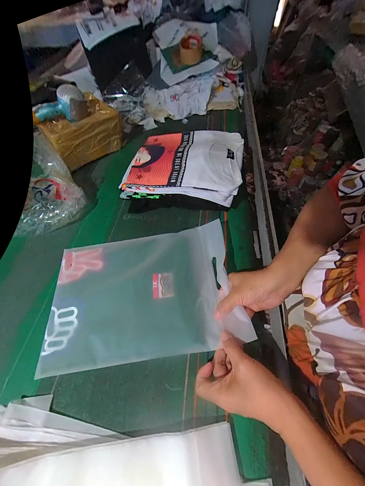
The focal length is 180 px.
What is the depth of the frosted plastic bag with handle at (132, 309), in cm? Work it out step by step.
Endpoints: (34, 376), (256, 332)
Real span ≈ 44.1 cm
Apparent span = √((256 - 34)² + (376 - 332)²) = 226 px
Depth = focal length · real span / apparent span = 180 · 44.1 / 226 = 35.1 cm
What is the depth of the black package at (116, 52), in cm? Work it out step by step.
Endpoints: (78, 23), (102, 94)
Real span ≈ 30.9 cm
Apparent span = √((102 - 78)² + (94 - 23)²) = 75 px
Depth = focal length · real span / apparent span = 180 · 30.9 / 75 = 74.2 cm
